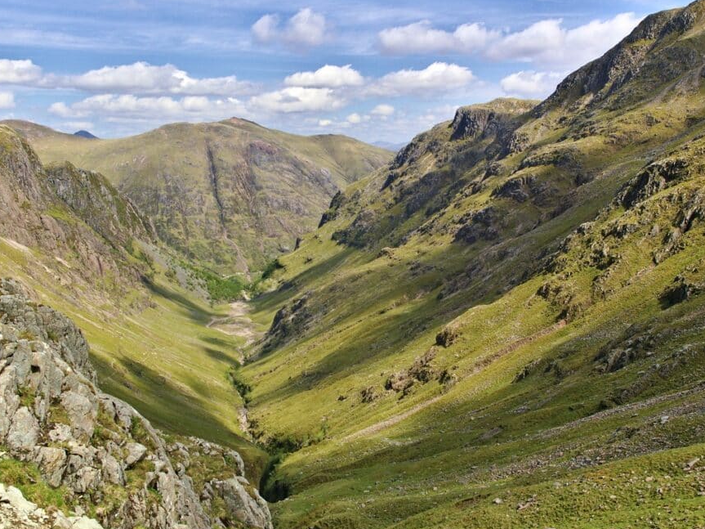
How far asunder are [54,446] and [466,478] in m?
51.0

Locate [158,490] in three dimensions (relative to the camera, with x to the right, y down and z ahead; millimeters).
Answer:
(-15627, 18152, 45010)

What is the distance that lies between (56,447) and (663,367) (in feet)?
234

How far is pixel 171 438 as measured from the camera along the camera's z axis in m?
71.3

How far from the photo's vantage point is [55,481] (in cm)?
3550

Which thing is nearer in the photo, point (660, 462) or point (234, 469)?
point (660, 462)

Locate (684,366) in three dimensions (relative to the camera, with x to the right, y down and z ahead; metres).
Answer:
(42.03, 12.90, 72.25)

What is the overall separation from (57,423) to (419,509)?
136 ft

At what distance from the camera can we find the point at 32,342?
138 ft

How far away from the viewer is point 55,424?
3927 centimetres

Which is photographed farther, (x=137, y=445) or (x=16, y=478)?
(x=137, y=445)

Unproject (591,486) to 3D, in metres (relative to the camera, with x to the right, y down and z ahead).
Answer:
(19.83, 18.35, 47.22)

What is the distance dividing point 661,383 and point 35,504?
7063 centimetres

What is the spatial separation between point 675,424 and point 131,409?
51.9 metres

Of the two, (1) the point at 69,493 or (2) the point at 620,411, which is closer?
(1) the point at 69,493

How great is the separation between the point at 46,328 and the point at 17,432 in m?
41.3

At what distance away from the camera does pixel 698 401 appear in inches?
2304

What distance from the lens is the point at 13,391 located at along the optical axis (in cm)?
3689

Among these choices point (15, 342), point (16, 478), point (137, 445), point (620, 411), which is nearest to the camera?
point (16, 478)

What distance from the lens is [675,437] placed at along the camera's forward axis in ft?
171

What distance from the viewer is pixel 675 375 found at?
236 ft

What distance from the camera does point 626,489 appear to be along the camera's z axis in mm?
44372

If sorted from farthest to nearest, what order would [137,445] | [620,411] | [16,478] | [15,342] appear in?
1. [620,411]
2. [137,445]
3. [15,342]
4. [16,478]
